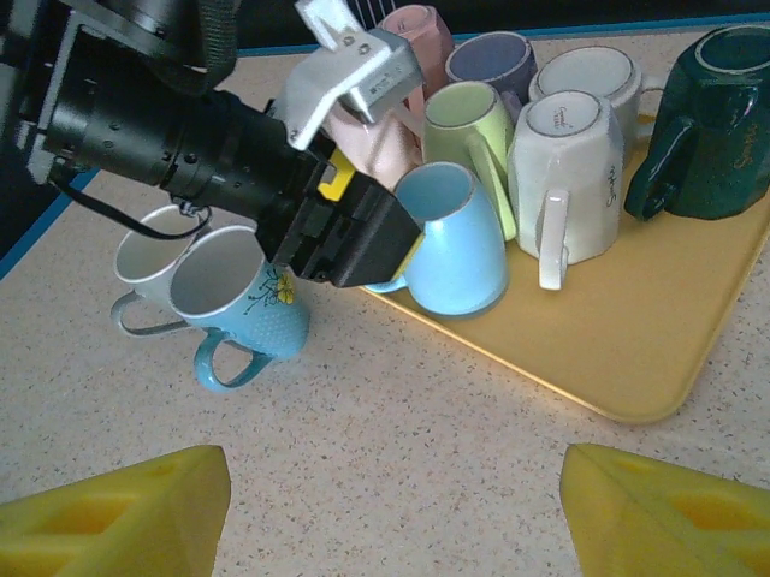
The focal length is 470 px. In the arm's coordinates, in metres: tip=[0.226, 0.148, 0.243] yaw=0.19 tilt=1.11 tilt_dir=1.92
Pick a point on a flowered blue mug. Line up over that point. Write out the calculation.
Flowered blue mug: pixel (241, 307)
Going straight down, the gripper lands at: (510, 575)
Gap right in the image: about -0.149 m
Gap up in the image: about 0.156 m
Image right, in the arm's axes = (cos(yaw), sin(yaw)) = (cos(0.19), sin(0.19)) = (0.982, 0.189)
Image up, in the arm's axes = (-sin(yaw), cos(yaw)) = (-0.189, 0.982)
Move = gap right * image right + gap up * image up = -0.149 * (0.982, 0.189) + 0.156 * (-0.189, 0.982) = (-0.176, 0.125) m
Target = tip + move = (0.226, 0.148) + (-0.176, 0.125) = (0.050, 0.273) m
Length of the move = sqrt((-0.176)^2 + 0.125^2) = 0.216 m
Lined up already (within 0.02 m)? 0.216 >= 0.02, so no
